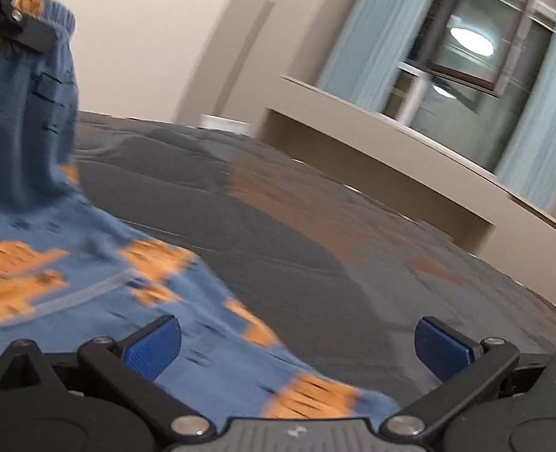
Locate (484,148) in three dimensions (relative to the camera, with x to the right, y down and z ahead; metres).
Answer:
(1.437, -0.553, 2.234)

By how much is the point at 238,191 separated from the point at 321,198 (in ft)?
1.058

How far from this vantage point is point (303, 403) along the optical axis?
7.65 inches

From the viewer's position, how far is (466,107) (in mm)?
2246

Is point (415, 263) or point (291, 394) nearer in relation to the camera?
point (291, 394)

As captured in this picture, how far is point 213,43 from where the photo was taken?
1926mm

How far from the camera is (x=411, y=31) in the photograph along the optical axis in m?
1.963

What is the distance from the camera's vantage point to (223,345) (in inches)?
8.72

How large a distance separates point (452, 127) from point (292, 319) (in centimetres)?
242.6

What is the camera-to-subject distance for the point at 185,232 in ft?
1.260

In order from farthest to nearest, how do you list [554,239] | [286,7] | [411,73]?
[411,73]
[286,7]
[554,239]

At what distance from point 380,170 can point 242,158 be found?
136.5 cm

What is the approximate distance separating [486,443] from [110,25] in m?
1.755

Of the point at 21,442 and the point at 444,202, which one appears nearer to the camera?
the point at 21,442

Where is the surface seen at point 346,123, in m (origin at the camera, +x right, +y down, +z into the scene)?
(0.339, -0.514, 1.774)

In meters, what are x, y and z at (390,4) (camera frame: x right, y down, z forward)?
(0.699, -1.432, 1.966)

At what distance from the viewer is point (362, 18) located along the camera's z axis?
2.040m

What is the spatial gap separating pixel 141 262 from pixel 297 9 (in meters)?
1.927

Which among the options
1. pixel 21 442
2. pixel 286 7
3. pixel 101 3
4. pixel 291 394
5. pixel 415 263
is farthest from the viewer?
pixel 286 7

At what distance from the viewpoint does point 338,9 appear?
194.7cm

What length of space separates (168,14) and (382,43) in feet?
4.249

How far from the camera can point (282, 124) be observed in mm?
2126
